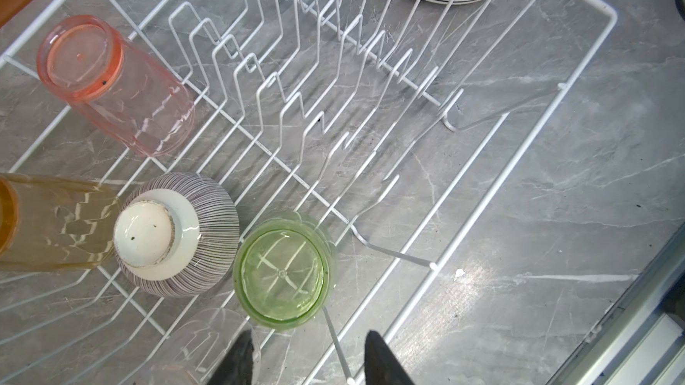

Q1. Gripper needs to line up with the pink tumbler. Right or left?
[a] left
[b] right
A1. a

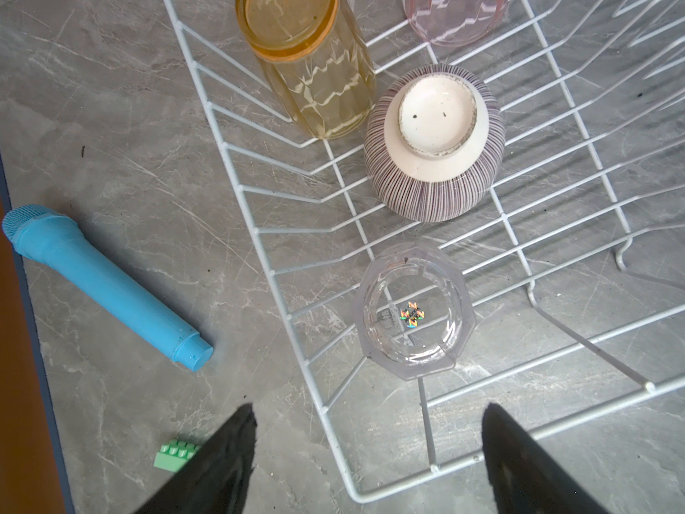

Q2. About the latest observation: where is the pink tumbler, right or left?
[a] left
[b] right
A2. b

